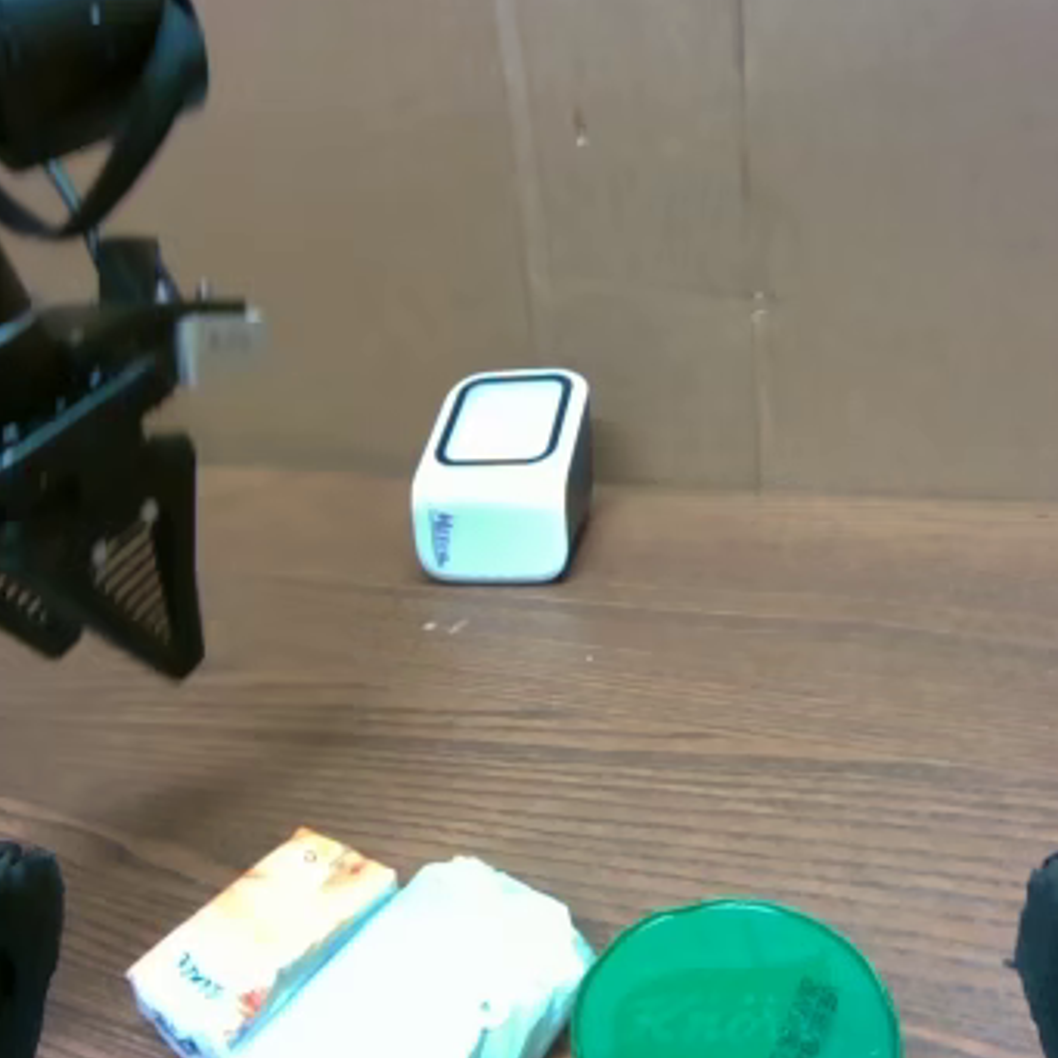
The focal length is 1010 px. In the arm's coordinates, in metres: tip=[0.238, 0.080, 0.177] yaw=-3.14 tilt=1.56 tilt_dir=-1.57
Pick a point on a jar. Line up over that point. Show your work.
Jar: at (739, 1000)
Spot straight below the gripper: below the image
Gap right in the image: about 0.027 m
Gap up in the image: about 0.074 m
Image right, in the arm's axes = (cos(yaw), sin(yaw)) = (cos(-3.14), sin(-3.14)) = (-1.000, -0.002)
Image up, in the arm's axes = (-sin(yaw), cos(yaw)) = (0.002, -1.000)
Move = gap right * image right + gap up * image up = 0.027 * (-1.000, -0.002) + 0.074 * (0.002, -1.000) = (-0.027, -0.074) m
Target = tip + move = (0.238, 0.080) + (-0.027, -0.074) = (0.211, 0.006) m
Distance to move = sqrt((-0.027)^2 + (-0.074)^2) = 0.079 m
Lined up before the move (within 0.02 m)? 0.079 >= 0.02, so no
